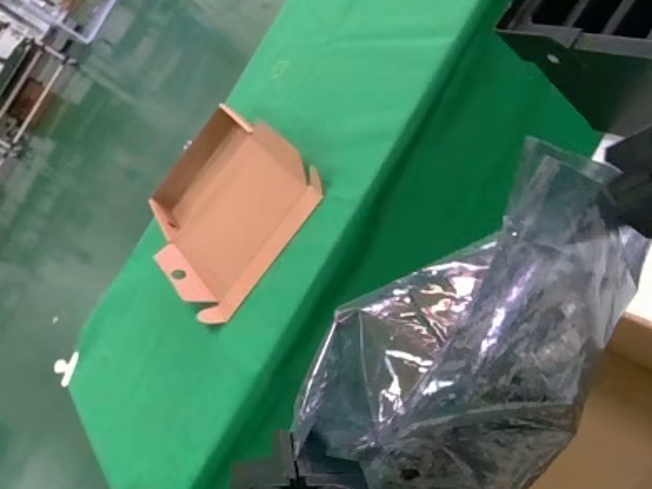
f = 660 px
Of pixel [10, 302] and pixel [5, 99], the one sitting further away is pixel [5, 99].
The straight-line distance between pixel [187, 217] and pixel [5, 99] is 5.86 metres.
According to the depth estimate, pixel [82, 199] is 4.63 metres from the camera.
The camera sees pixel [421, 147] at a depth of 0.90 metres.
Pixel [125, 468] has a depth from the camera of 0.99 metres.
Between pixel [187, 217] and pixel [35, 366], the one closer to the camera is pixel [187, 217].
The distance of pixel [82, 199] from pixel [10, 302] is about 0.93 metres.
